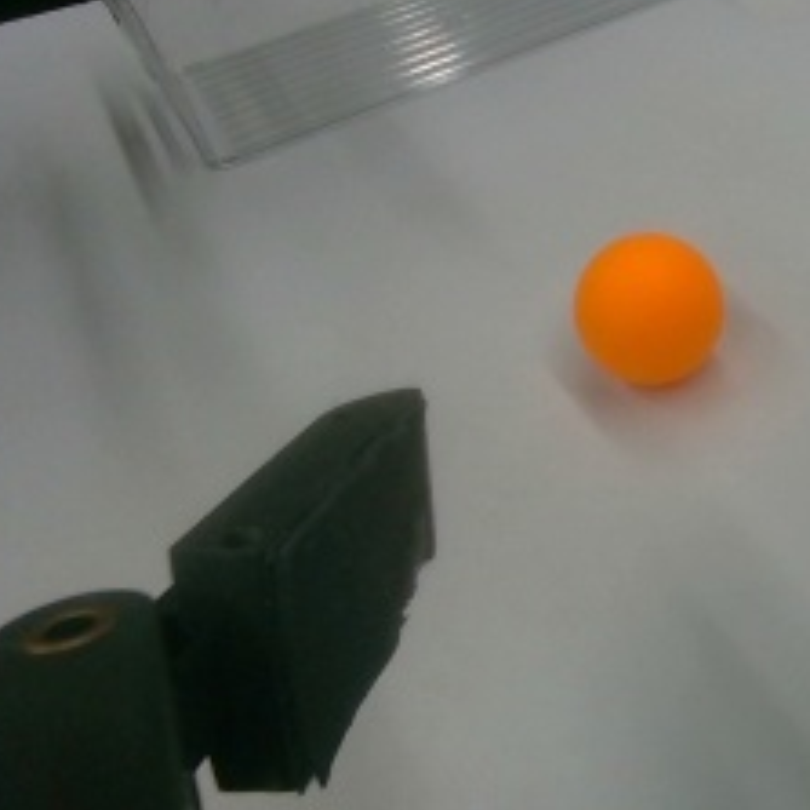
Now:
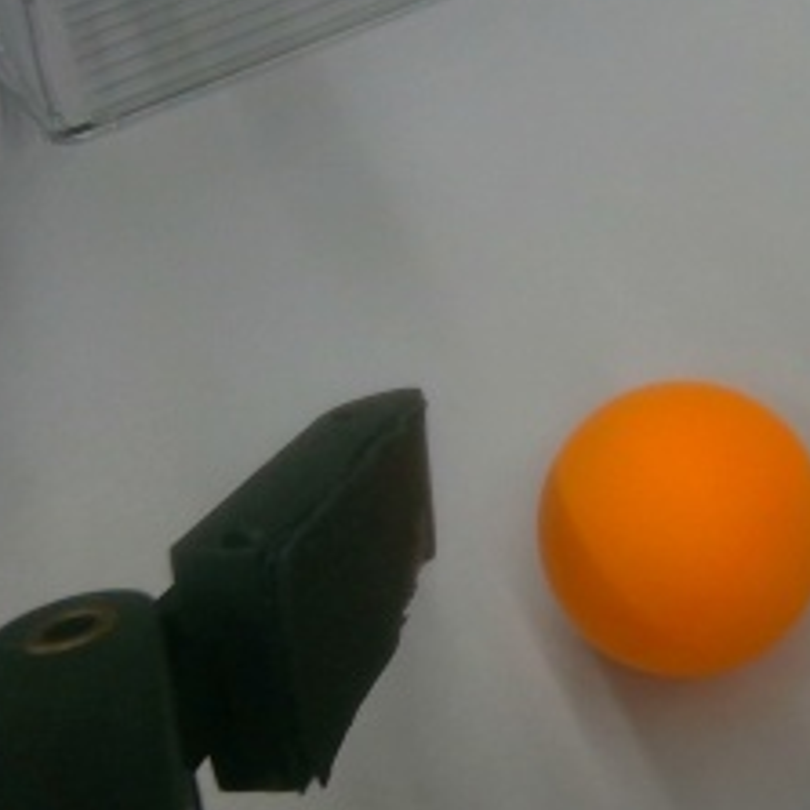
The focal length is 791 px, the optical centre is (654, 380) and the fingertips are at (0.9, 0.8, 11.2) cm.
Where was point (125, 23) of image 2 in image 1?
[246, 97]
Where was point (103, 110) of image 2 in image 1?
[243, 148]
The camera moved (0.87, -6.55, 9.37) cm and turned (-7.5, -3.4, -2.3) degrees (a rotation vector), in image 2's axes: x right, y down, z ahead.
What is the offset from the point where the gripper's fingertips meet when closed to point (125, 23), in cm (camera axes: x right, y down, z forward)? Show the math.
Same point in image 1: (246, 97)
Lens distortion: small
Corrected for the turn = (246, 97) rotated by (7.5, 3.4, 2.3) degrees = (296, -32)
Parallax in x = 296 - 125 = 171 px
Pixels from centre = 296 - 654 = -358 px
Depth = (focal length * move right - pixels from centre * move ahead) / parallax = (791 * 0.87 - (-358) * 9.37) / 171 = (688.17 - (-3354.46)) / 171 = 4042.63 / 171 = 23.6 cm
Right of the camera ~ -16.0 cm
Down from the camera ~ -10.8 cm
From the fingertips = (right, down, depth) - fingertips = (-16.0, -10.8, 23.6) - (0.9, 0.8, 11.2) = (-16.9, -11.6, 12.4) cm
Between the fingers? no
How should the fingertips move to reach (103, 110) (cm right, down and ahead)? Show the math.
Same point in image 1: (243, 148)
Lens distortion: small
Corrected for the turn = (243, 148) rotated by (7.5, 3.4, 2.3) degrees = (294, 23)
Parallax in x = 294 - 103 = 191 px
Pixels from centre = 294 - 654 = -360 px
Depth = (focal length * move right - pixels from centre * move ahead) / parallax = (791 * 0.87 - (-360) * 9.37) / 191 = (688.17 - (-3373.2)) / 191 = 4061.37 / 191 = 21.3 cm
Right of the camera ~ -15.0 cm
Down from the camera ~ -7.3 cm
From the fingertips = (right, down, depth) - fingertips = (-15.0, -7.3, 21.3) - (0.9, 0.8, 11.2) = (-15.9, -8.1, 10.1) cm
Between the fingers? no
